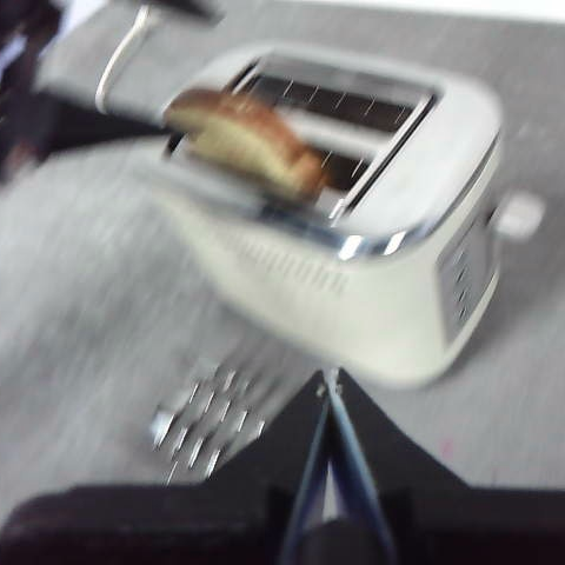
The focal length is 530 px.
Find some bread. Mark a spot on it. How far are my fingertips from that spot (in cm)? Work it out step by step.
Where the fingertips would meet: pixel (335, 408), depth ≈ 12.3 cm
Bread: pixel (236, 132), depth ≈ 31.4 cm
Forward = object depth - fingertip depth = 31.4 - 12.3 = 19.1 cm
Right of the fingertips ≈ -5.7 cm
Down from the fingertips ≈ -11.7 cm
Straight-line distance = √(forward² + right² + down²) = √(19.1² + (-5.7)² + (-11.7)²) = 23.1 cm
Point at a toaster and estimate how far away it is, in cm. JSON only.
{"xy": [374, 276], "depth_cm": 29.9}
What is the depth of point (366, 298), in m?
0.32
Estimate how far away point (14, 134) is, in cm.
27.3
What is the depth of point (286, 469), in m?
0.08
